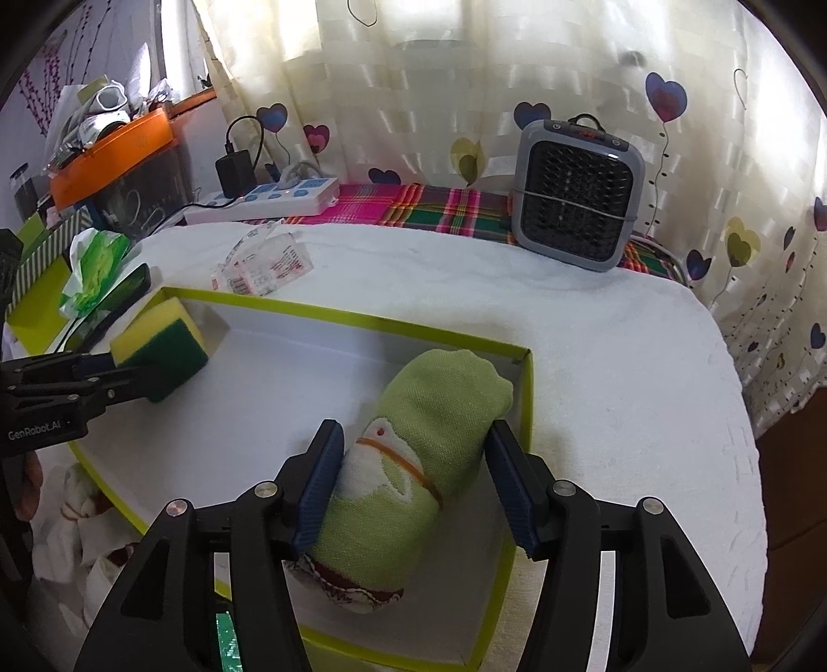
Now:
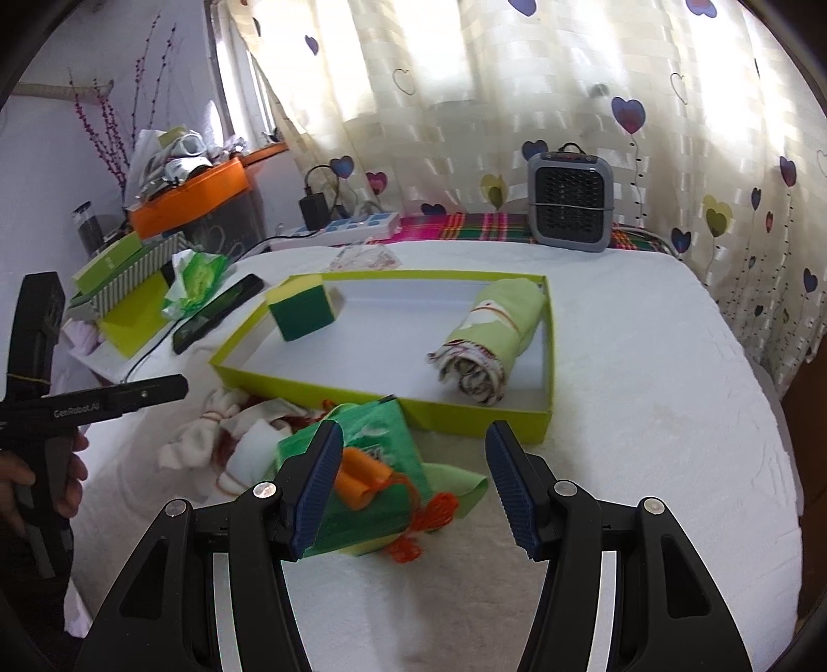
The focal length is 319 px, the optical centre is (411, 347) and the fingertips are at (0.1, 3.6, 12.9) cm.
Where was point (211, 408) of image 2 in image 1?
[68, 499]
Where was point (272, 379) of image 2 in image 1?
[105, 484]
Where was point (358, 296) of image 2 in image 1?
[243, 327]
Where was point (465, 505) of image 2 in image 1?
out of view
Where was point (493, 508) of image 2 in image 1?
out of view
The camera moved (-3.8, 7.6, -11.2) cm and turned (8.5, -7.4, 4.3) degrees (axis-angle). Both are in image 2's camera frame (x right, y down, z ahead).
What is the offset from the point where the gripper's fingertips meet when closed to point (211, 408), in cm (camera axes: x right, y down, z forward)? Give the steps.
In image 1: (68, 499)
Lens distortion: too large to triangulate
Estimated depth ~ 20.8 cm
Right of the camera ~ -15.5 cm
Down from the camera ~ 4.7 cm
From the fingertips = (right, down, depth) - fingertips = (-15.5, 4.7, 20.8) - (0.1, 3.6, 12.9) = (-15.6, 1.1, 7.9) cm
If I closed now, would that point be between the fingertips? no
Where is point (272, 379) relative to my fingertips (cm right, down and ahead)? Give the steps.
In image 1: (105, 484)
Lens distortion: too large to triangulate
Estimated depth ~ 20.8 cm
Right of the camera ~ -9.7 cm
Down from the camera ~ 2.3 cm
From the fingertips = (right, down, depth) - fingertips = (-9.7, 2.3, 20.8) - (0.1, 3.6, 12.9) = (-9.8, -1.3, 7.9) cm
If I closed now, would that point be between the fingertips? no
